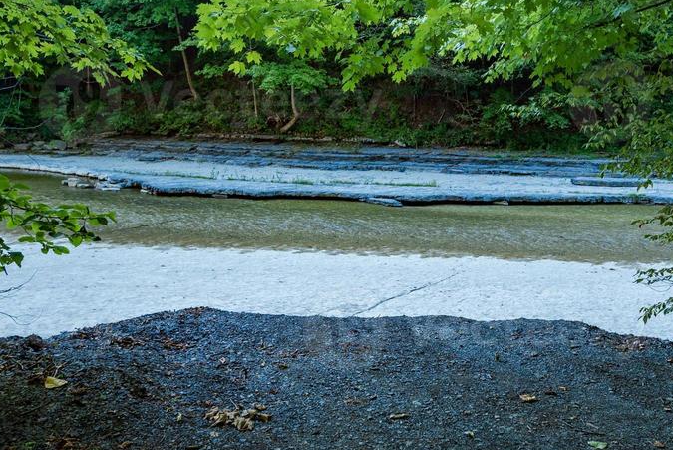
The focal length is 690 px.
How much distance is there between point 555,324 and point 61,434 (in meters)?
3.06

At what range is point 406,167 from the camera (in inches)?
685

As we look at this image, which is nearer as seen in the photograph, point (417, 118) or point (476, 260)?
point (476, 260)

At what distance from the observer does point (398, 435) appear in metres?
3.09

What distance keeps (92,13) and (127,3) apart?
18.4m

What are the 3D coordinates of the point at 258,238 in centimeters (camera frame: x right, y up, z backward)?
(-101, -14, -949)

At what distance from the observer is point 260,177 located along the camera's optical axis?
15.6 m

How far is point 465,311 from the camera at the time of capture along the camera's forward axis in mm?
5830

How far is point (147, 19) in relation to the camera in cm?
2157

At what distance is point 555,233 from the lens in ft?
31.9

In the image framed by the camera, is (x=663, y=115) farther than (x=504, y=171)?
No

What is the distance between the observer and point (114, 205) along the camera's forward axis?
12.7m

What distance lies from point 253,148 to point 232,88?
458 centimetres

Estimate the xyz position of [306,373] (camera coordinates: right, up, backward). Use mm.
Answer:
(-142, -776, -3874)

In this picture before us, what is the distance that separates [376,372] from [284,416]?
2.30ft

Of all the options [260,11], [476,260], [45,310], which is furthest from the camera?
[476,260]

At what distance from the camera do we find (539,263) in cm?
768

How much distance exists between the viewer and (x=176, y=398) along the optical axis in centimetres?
353

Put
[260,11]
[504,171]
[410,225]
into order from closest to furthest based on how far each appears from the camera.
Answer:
1. [260,11]
2. [410,225]
3. [504,171]

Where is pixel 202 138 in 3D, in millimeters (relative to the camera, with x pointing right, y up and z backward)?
(-4042, 2765, -21559)

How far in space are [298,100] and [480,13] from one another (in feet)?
65.5

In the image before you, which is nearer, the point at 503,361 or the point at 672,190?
the point at 503,361

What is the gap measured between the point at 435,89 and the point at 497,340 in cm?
1808
